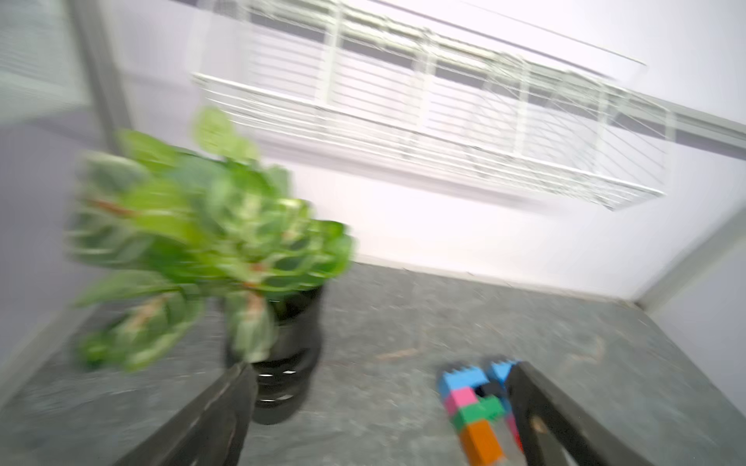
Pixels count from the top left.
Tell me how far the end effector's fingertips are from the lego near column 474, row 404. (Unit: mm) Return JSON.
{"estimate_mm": 344}
